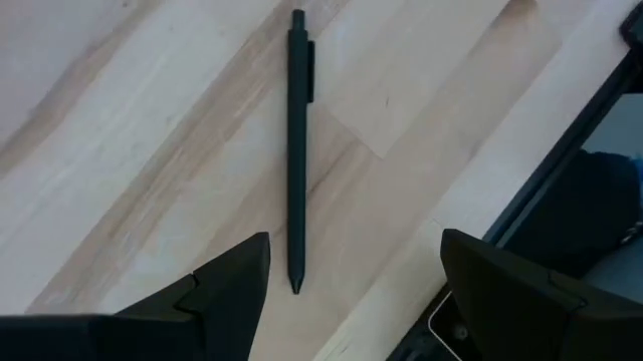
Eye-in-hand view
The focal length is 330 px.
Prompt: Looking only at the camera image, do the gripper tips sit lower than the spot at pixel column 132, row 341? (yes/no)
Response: no

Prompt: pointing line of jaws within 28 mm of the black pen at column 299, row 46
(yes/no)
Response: no

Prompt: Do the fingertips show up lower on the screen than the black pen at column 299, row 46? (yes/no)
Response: yes

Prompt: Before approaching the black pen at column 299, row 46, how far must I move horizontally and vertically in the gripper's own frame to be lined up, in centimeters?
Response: 2.1 cm to the left; 6.4 cm up

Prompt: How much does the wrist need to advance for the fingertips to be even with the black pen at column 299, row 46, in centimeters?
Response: 6.2 cm

